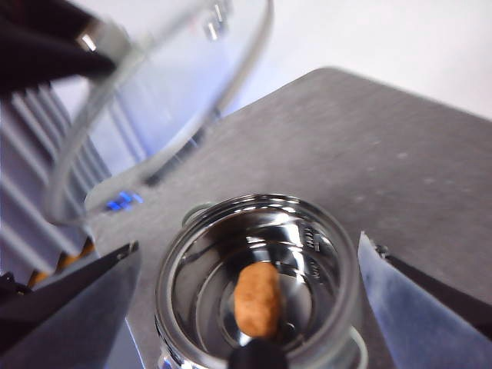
| horizontal and vertical gripper correction for the orange-brown potato located at (257, 302) | right by 0.7 cm, then down by 20.3 cm |
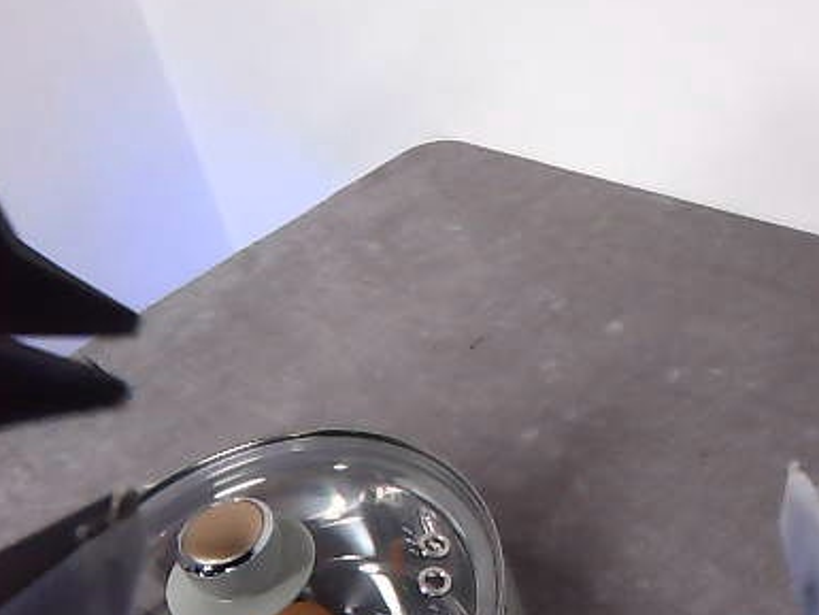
| horizontal and vertical gripper correction for the lid located at (390, 524) | left by 4.4 cm, then down by 22.4 cm |
